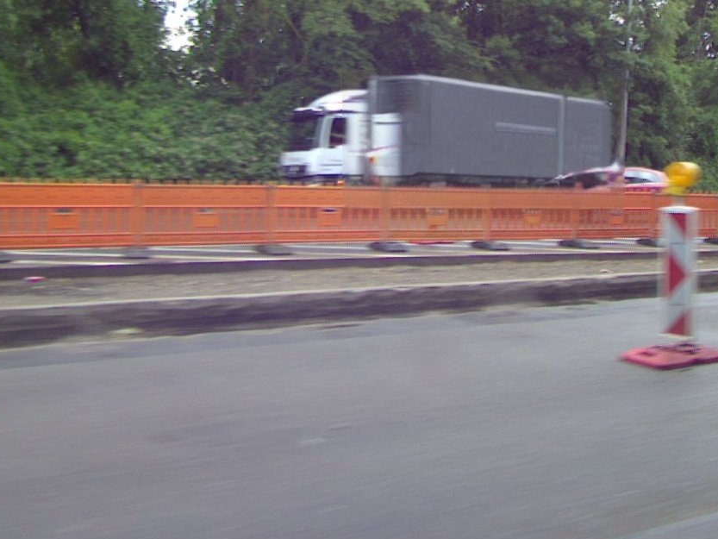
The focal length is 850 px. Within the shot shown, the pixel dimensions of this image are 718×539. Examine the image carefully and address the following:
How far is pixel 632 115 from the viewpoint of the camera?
33255 millimetres

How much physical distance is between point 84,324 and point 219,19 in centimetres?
2336

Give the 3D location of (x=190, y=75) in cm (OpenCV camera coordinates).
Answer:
(-606, -668, 2995)

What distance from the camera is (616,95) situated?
33724mm

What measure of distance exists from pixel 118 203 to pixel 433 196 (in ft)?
18.5

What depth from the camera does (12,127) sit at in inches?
953

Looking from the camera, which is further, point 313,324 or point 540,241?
point 540,241

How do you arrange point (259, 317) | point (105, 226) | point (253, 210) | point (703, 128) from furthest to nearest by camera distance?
point (703, 128) > point (253, 210) > point (105, 226) > point (259, 317)

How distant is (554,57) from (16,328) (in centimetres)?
2766

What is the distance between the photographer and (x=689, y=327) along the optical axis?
723 centimetres

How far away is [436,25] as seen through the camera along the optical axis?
95.6 feet

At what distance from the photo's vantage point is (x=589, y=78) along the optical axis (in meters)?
36.4

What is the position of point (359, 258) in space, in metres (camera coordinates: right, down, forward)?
(0.01, -0.19, 13.70)

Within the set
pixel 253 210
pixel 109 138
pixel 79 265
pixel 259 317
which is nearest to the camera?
pixel 259 317

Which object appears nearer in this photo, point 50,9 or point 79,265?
point 79,265

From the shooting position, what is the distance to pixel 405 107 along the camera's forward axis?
78.1ft

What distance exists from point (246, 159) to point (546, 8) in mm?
12891

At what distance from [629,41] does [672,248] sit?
3062 centimetres

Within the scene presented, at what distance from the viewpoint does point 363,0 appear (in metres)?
31.9

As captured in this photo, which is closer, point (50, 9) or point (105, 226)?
point (105, 226)

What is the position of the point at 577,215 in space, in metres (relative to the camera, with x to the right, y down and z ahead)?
(4.38, -1.06, 17.06)

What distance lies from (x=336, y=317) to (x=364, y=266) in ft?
12.5

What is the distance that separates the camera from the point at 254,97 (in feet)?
97.3
